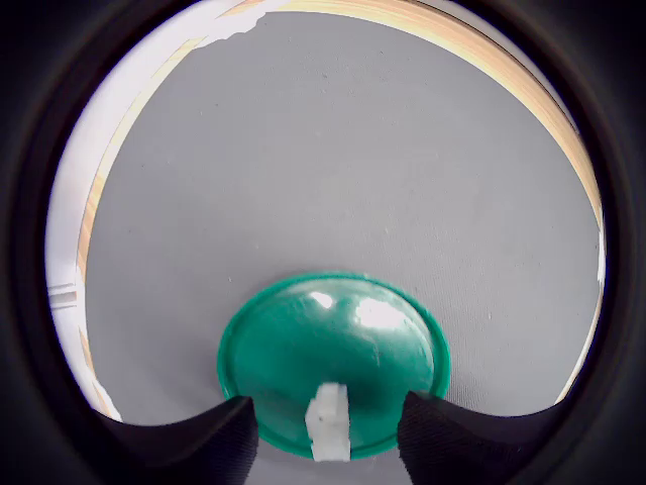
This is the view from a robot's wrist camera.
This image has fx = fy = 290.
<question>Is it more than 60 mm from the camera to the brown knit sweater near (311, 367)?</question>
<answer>I can't spot any brown knit sweater.</answer>
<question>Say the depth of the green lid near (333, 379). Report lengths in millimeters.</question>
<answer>Roughly 90 mm from the viewpoint.</answer>
